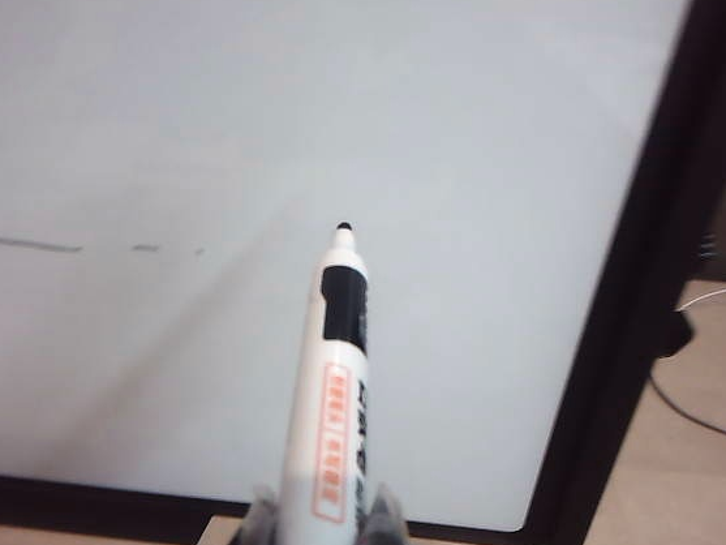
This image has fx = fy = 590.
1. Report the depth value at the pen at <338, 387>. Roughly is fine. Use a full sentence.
The picture puts the pen at <338, 387> at a depth of 115 mm.
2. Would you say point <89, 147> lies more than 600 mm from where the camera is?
Nope
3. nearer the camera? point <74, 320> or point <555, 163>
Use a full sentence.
Of the two, point <74, 320> and point <555, 163>, the one nearest the camera is point <555, 163>.
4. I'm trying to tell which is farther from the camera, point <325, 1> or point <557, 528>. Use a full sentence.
Of point <325, 1> and point <557, 528>, the one sitting further away is point <557, 528>.
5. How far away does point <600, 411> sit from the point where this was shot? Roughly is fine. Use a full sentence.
In camera coordinates, point <600, 411> has a depth of 324 mm.
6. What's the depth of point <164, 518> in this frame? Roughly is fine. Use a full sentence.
Point <164, 518> sits 406 mm from the camera.
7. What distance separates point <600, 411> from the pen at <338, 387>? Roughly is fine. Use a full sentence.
The actual distance between point <600, 411> and the pen at <338, 387> is close to 255 mm.
